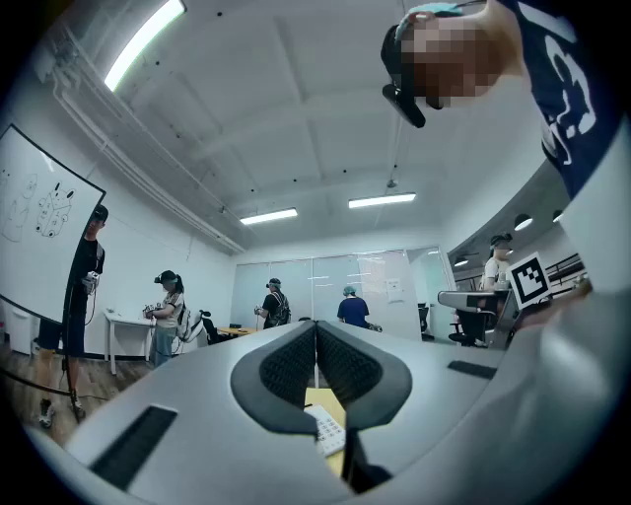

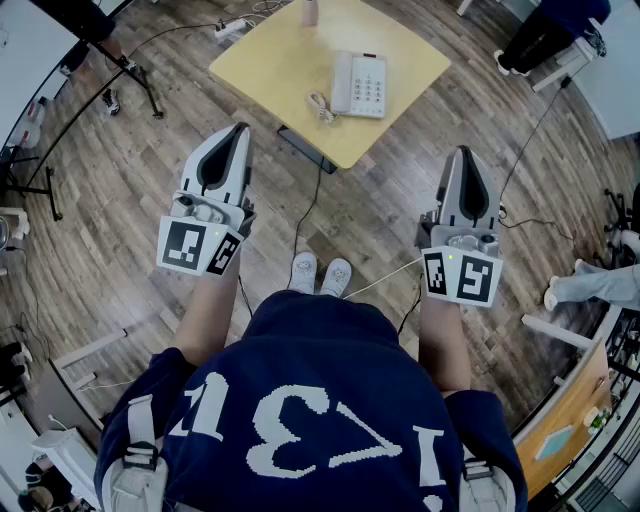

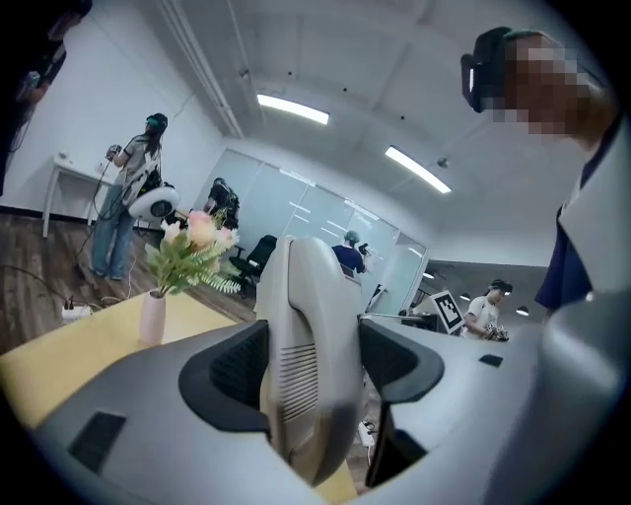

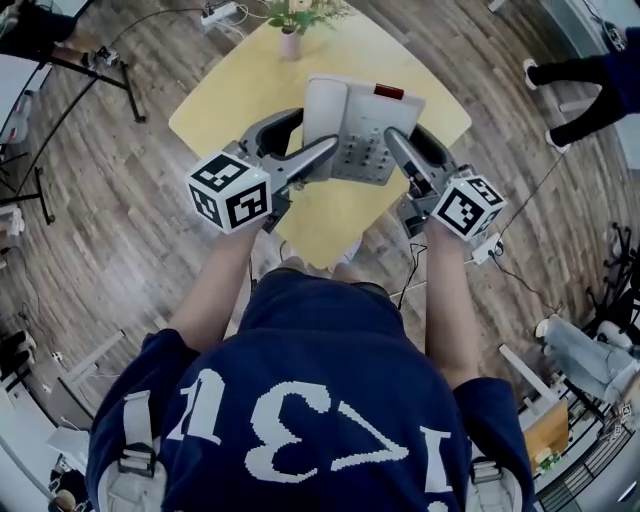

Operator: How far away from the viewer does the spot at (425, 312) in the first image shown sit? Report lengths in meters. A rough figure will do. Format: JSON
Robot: {"estimate_m": 3.7}
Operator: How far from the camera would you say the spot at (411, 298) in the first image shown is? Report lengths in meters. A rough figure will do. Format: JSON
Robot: {"estimate_m": 2.9}
